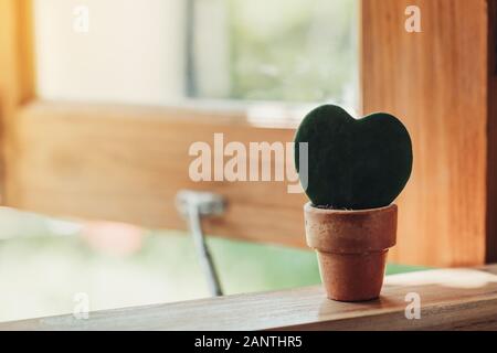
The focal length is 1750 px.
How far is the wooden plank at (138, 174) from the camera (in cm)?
129.5
